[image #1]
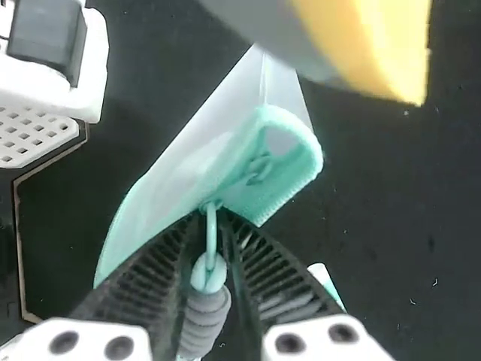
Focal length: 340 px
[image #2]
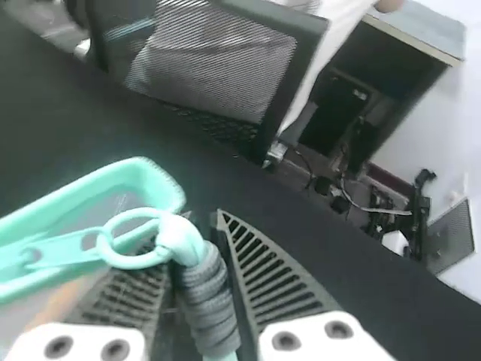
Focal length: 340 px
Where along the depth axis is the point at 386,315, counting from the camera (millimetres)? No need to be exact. It's roughly 356 millimeters from the lens.
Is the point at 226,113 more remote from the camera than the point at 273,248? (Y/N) Y
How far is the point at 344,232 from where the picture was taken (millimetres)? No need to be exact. 422 millimeters, roughly.
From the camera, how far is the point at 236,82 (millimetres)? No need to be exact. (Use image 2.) Roughly 501 millimeters.
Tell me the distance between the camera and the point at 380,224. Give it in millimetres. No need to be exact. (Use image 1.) It's roughly 321 millimeters from the lens.
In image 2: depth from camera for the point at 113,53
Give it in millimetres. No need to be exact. The point at 113,53 sits about 537 millimeters away.
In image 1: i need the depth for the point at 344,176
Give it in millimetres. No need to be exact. Close to 310 millimeters.
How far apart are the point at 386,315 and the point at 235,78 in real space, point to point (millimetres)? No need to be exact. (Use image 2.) I'd say 361 millimeters.
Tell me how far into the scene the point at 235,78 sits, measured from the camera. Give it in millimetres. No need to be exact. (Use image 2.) About 496 millimeters.
